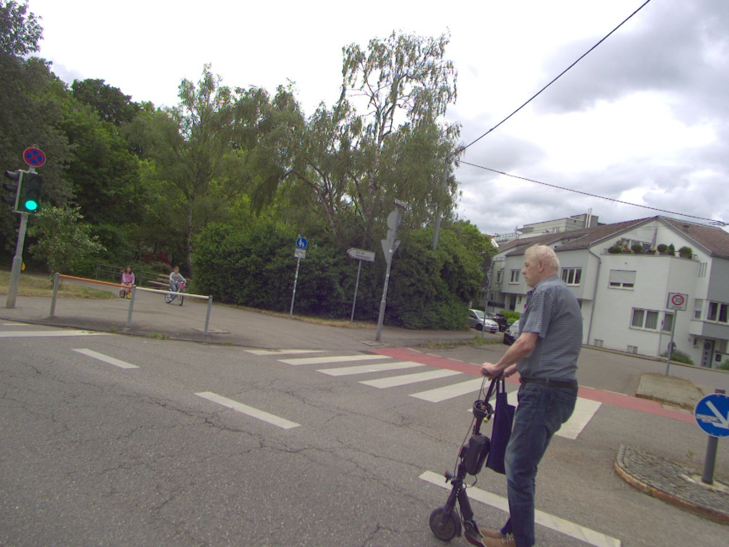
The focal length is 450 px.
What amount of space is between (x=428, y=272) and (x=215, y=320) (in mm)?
11820

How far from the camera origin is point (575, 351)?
2458mm

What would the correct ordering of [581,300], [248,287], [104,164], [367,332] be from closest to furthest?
[581,300] → [367,332] → [248,287] → [104,164]

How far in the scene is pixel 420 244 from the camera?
2427 cm

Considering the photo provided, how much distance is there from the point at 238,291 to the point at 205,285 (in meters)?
2.01

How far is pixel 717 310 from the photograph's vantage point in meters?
37.7

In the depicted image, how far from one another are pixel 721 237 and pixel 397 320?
102 ft

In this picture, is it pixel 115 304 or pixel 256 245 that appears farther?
pixel 256 245

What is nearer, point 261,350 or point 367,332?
point 261,350

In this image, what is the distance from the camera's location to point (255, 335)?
37.6 feet

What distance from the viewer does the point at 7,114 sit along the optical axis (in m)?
16.1

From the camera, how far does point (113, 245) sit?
28.1 metres

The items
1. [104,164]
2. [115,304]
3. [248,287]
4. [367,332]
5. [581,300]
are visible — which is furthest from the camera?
[104,164]

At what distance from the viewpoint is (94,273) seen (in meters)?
25.9

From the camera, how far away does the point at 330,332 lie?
47.1ft

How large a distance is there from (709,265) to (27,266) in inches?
1869

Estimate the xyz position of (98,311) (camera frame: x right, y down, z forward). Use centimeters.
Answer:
(-685, 95, 1159)

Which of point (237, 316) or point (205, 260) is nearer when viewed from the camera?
point (237, 316)

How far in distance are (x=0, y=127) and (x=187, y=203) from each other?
16.6 metres

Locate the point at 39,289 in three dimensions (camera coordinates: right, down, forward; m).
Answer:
(-10.90, 0.51, 15.11)

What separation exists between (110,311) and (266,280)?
7.82 m

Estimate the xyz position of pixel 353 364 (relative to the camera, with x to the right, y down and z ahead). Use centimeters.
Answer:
(-25, 193, 981)

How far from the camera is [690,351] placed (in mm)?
32385
